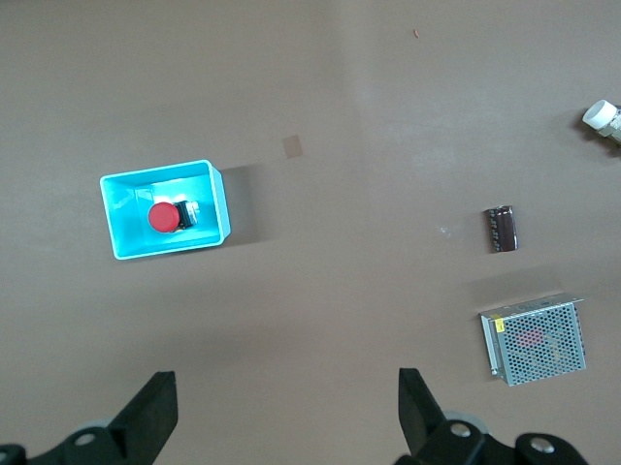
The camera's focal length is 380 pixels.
Find the distance between pixel 309,144 and the camera. In mm, please.
532
Compute the depth of pixel 552,300 in camera coordinates. In mm, please.
525
Find the real distance, not the image one, between pixel 552,300 and pixel 375,186. In mm, please.
297
